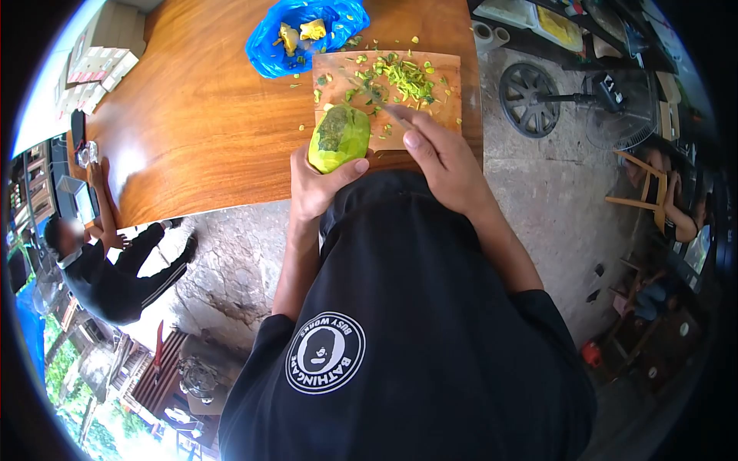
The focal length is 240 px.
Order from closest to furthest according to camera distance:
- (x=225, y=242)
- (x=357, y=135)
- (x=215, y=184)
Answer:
(x=357, y=135), (x=215, y=184), (x=225, y=242)

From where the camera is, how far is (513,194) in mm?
1422

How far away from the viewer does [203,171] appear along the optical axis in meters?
0.59

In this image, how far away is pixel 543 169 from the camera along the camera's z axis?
1318 millimetres

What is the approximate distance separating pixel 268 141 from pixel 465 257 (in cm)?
54.9

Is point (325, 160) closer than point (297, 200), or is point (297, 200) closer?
point (325, 160)

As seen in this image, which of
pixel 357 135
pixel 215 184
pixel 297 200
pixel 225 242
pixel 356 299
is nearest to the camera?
pixel 356 299

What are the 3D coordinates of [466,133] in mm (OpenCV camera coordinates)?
(251, -244, 533)

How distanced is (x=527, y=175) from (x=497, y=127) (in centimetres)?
40.8

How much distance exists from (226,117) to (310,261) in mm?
504

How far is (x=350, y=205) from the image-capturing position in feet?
1.41

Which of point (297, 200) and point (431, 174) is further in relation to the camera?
point (297, 200)

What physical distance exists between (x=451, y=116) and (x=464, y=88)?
9.4 cm

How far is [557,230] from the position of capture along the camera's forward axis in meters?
1.51

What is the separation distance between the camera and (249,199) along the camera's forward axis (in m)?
0.63

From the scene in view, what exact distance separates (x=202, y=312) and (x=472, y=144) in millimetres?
2775

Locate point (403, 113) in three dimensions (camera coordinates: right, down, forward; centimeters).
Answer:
(3.7, -12.1, 22.7)

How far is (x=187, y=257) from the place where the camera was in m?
1.54

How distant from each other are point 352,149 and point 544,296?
0.36 m

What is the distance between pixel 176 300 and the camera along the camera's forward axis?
78.33 inches

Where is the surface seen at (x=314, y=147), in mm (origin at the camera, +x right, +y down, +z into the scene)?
(-63, -94, 258)

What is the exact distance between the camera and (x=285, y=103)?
1.693 feet
